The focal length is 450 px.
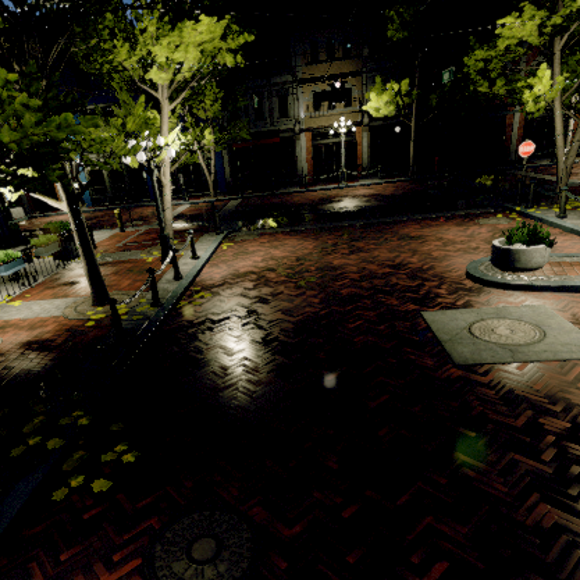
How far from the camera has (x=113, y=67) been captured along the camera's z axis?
12.1 metres

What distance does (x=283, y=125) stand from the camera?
3077cm

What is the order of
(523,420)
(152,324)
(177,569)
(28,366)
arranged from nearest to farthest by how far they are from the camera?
(177,569)
(523,420)
(28,366)
(152,324)

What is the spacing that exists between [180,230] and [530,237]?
525 inches

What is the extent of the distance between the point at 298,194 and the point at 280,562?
25.0 m

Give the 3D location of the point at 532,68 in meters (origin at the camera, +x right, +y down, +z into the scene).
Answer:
(7.60, -6.93, 15.95)

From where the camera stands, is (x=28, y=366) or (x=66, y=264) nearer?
(x=28, y=366)

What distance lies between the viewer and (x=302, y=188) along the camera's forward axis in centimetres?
2870

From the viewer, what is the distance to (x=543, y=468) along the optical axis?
436cm

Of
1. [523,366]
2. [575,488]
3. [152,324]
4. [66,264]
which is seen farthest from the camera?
[66,264]

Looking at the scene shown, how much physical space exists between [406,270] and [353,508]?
7.59m

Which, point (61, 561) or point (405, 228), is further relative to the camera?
point (405, 228)

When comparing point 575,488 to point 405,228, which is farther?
point 405,228

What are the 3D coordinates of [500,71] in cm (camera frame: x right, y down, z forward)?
(605, -630, 1458)

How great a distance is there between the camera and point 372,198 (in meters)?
22.5

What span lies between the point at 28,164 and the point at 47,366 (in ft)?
13.3

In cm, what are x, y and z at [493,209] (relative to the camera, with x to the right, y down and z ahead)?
(704, -273, 1688)

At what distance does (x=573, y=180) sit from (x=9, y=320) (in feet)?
74.5

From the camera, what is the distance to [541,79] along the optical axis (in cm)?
1423

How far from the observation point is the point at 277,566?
3.39 meters

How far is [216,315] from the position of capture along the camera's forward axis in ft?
29.7

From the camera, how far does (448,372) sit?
245 inches

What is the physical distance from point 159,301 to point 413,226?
9.45 m
